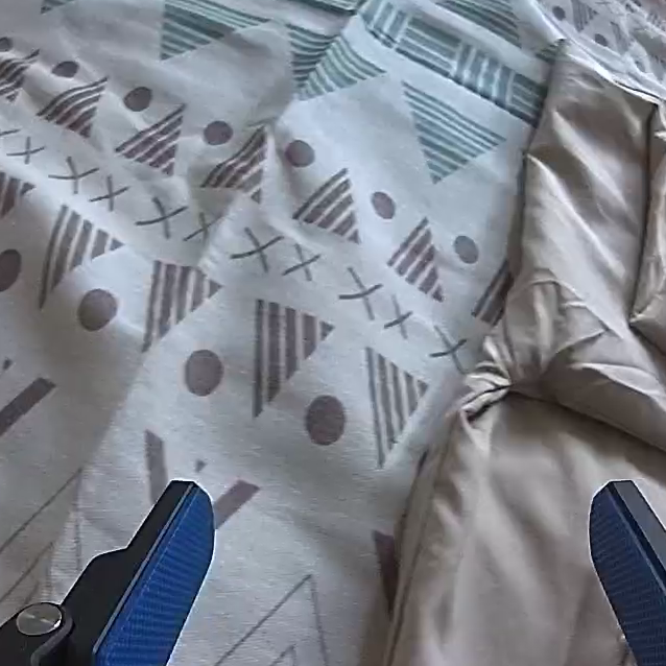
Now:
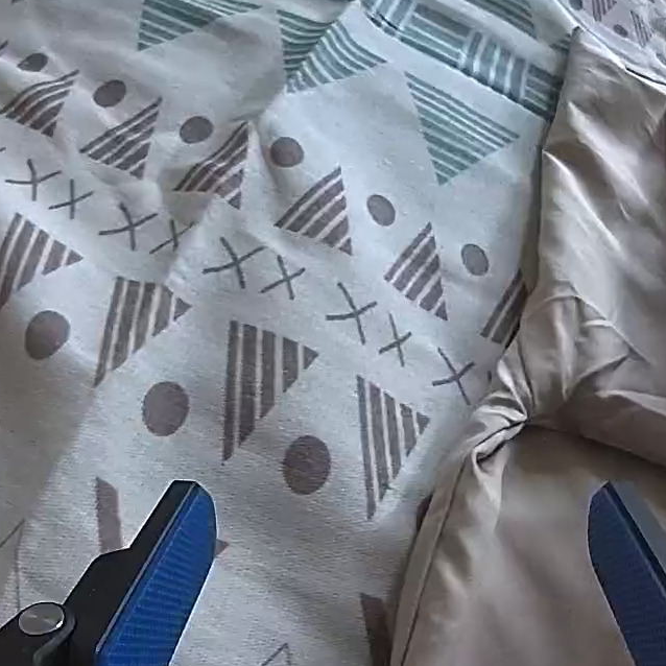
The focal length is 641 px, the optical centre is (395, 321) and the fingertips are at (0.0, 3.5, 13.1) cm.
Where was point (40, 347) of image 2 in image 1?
[92, 319]
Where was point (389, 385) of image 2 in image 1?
[394, 355]
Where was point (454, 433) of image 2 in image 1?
[449, 396]
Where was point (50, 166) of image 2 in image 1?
[89, 163]
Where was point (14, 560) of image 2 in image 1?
[73, 501]
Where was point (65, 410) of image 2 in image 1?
[117, 373]
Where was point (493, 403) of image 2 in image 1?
[480, 370]
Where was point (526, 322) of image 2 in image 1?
[510, 304]
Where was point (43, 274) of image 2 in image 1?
[91, 258]
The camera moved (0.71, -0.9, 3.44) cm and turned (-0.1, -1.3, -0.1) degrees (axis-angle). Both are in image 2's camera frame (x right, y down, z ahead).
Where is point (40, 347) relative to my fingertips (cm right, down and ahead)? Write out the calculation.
In image 1: (92, 319)
Lens distortion: too large to triangulate
Estimated depth ≈ 17.3 cm
Right of the camera ≈ -10.8 cm
Down from the camera ≈ 0.8 cm
From the fingertips = (right, down, depth) - fingertips = (-10.8, 0.8, 17.3) - (0.0, 3.5, 13.1) = (-10.8, -2.7, 4.2) cm
Between the fingers? no
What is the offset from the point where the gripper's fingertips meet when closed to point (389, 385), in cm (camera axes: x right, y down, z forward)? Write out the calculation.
In image 1: (394, 355)
Lens distortion: small
Corrected for the turn = (394, 355) rotated by (0.1, 1.3, 0.1) degrees = (408, 354)
Parallax in y = 354 - 385 = -31 px
Pixels from centre = 354 - 321 = 33 px
Depth = (focal length · move down - pixels from centre · move ahead) / parallax = (641 · (-0.9) - 33 · 3.44) / (-31) = (-576.9 - 113.52) / (-31) = -690.42 / (-31) = 22.3 cm
Right of the camera = (x - centre x) · depth / focal length = (389 - 395) · 22.3 / 641 = -0.2 cm
Down from the camera = (y - centre y) · depth / focal length = (385 - 321) · 22.3 / 641 = 2.2 cm
From the fingertips = (right, down, depth) - fingertips = (-0.2, 2.2, 22.3) - (0.0, 3.5, 13.1) = (-0.2, -1.3, 9.2) cm
Between the fingers? no
